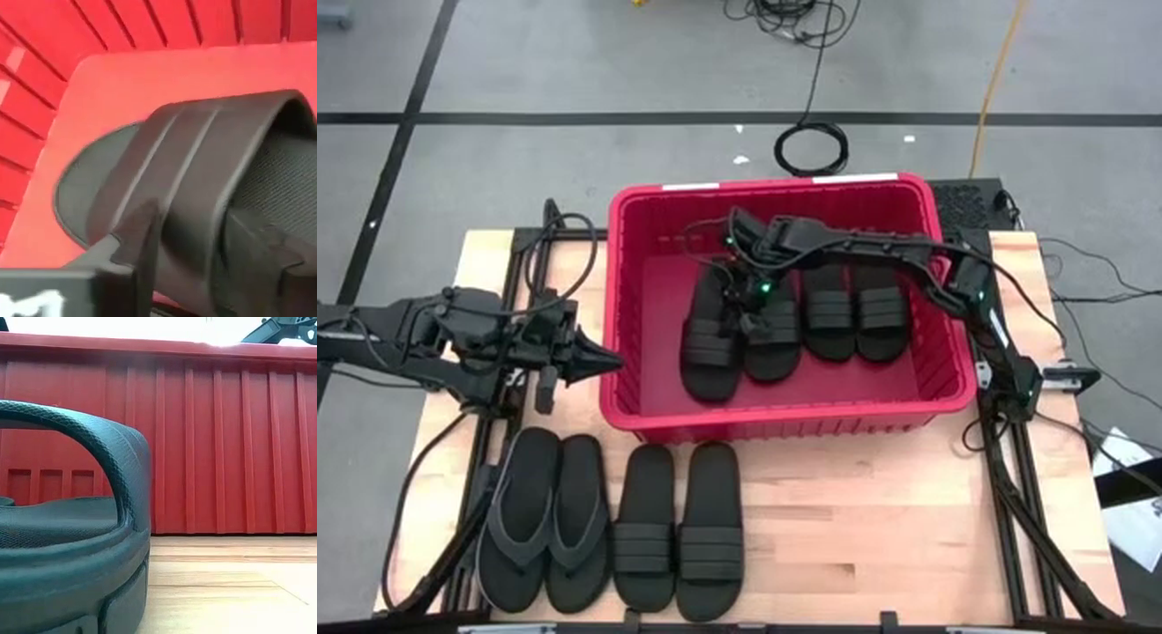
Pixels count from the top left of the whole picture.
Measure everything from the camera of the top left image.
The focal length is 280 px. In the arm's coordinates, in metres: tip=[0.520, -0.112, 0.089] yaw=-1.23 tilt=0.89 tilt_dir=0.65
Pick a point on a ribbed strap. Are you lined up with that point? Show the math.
Ribbed strap: pixel (215, 167)
Spot straight below the gripper: (185, 207)
Gap right in the picture ≈ 0.012 m
Gap up in the picture ≈ 0.014 m
Picture right, in the arm's axes = (cos(yaw), sin(yaw)) = (cos(-1.23), sin(-1.23)) = (0.334, -0.942)
Picture up, in the arm's axes = (-sin(yaw), cos(yaw)) = (0.942, 0.334)
Move = gap right × picture right + gap up × picture up = 0.012 × (0.334, -0.942) + 0.014 × (0.942, 0.334) = (0.017, -0.007) m
Goal = tip + move = (0.520, -0.112) + (0.017, -0.007) = (0.537, -0.119) m
Length of the move = √(0.017² + (-0.007)²) = 0.018 m
Lined up (within 0.02 m)? 0.018 < 0.02, so yes
